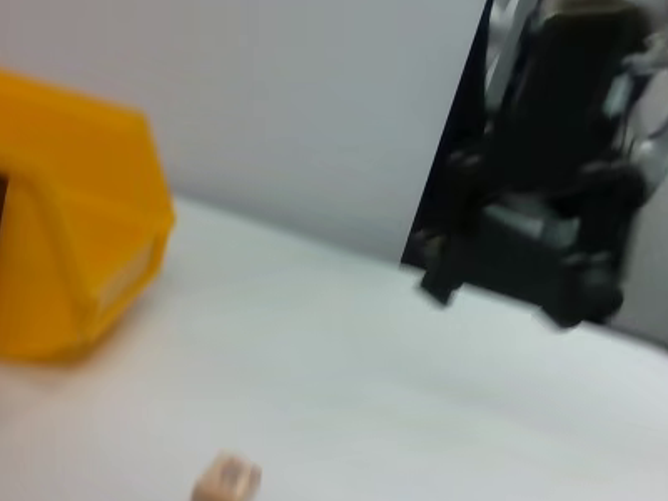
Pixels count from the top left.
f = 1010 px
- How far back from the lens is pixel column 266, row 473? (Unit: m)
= 0.488
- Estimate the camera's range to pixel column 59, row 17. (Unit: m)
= 0.830
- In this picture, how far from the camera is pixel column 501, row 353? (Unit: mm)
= 708
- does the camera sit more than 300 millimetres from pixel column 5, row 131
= yes
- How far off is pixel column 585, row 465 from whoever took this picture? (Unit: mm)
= 587
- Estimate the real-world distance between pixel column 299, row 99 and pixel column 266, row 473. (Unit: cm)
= 41.7
